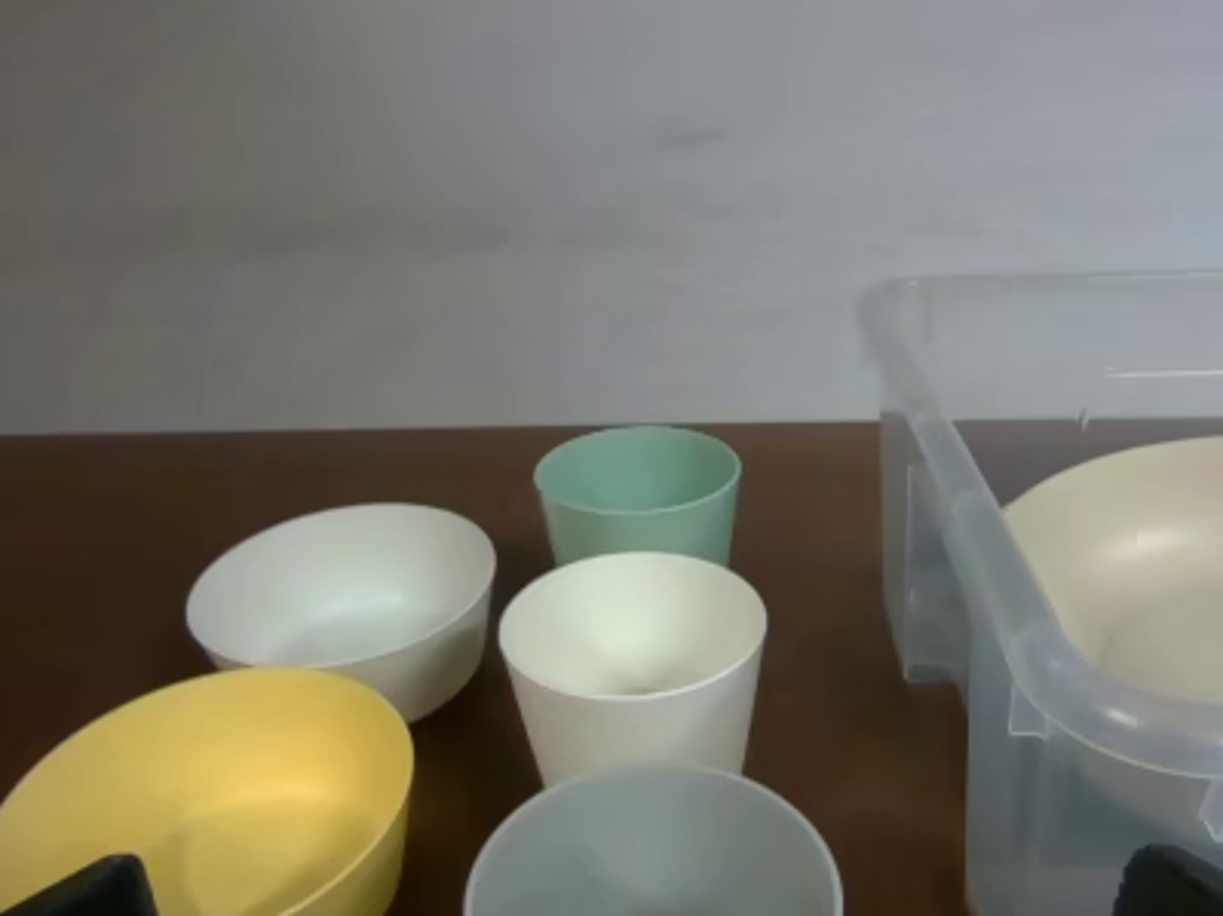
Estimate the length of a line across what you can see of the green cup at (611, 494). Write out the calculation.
Physical size ≈ 7.7 cm
Edges: (540, 493), (736, 497)
Apparent size = √((736 - 540)² + (497 - 493)²) = 196 px
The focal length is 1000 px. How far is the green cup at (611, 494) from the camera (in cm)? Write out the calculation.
Distance from the camera = focal length · physical size / apparent size = 1000 · 7.7 / 196 = 39.3 cm
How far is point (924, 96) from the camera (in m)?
0.534
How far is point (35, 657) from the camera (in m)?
0.444
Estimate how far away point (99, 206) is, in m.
0.598
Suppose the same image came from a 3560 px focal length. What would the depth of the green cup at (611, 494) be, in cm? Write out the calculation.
Distance from the camera = focal length · physical size / apparent size = 3560 · 7.7 / 196 = 139.9 cm
